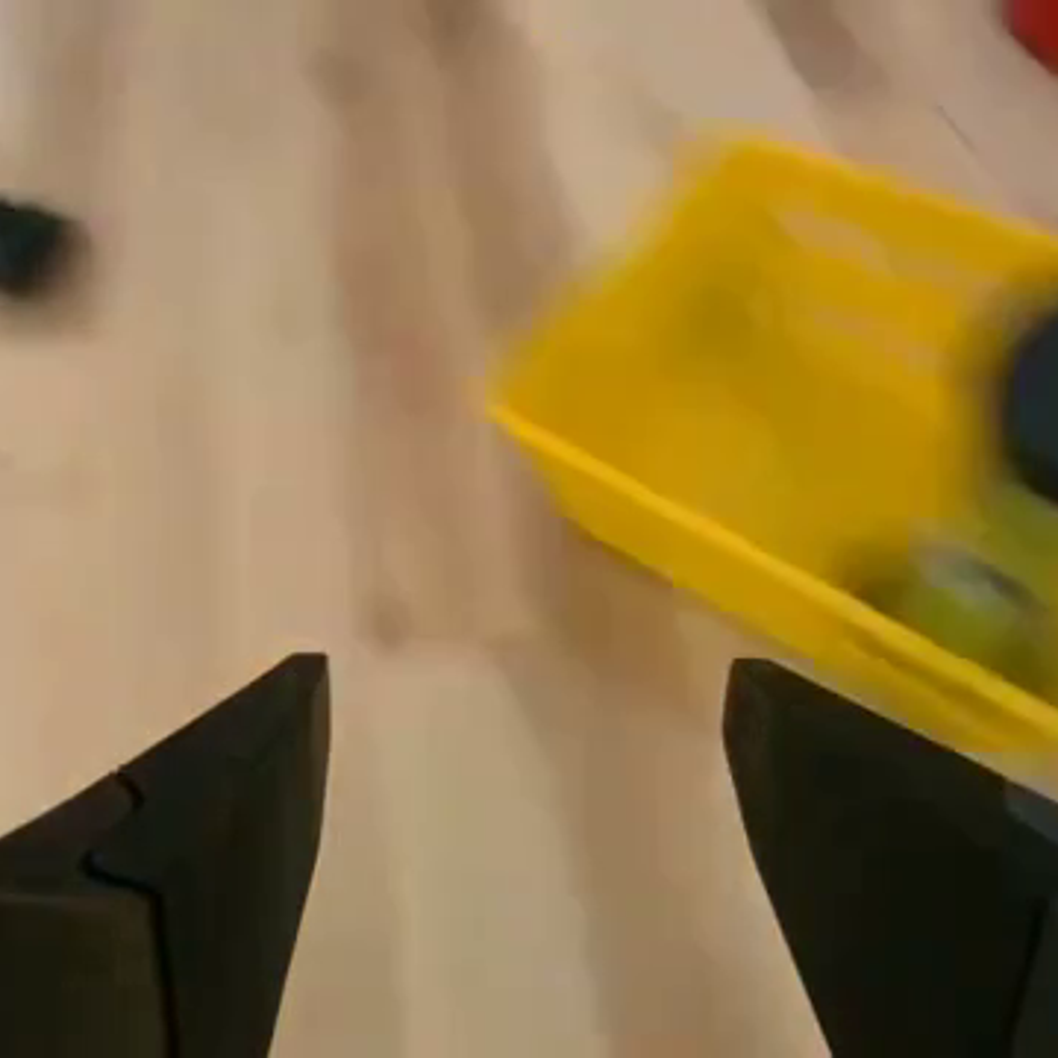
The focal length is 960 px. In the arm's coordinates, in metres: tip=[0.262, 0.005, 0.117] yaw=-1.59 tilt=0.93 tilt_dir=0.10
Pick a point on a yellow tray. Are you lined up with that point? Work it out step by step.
Yellow tray: at (742, 409)
Spot straight below the gripper: (580, 922)
Gap right in the picture ≈ 0.056 m
Gap up in the picture ≈ 0.138 m
Picture right, in the arm's axes = (cos(yaw), sin(yaw)) = (cos(-1.59), sin(-1.59)) = (-0.019, -1.000)
Picture up, in the arm's axes = (-sin(yaw), cos(yaw)) = (1.000, -0.019)
Move = gap right * picture right + gap up * picture up = 0.056 * (-0.019, -1.000) + 0.138 * (1.000, -0.019) = (0.137, -0.059) m
Target = tip + move = (0.262, 0.005) + (0.137, -0.059) = (0.399, -0.054) m
Length of the move = sqrt(0.137^2 + (-0.059)^2) = 0.149 m
Lined up (within 0.02 m)? 0.149 >= 0.02, so no
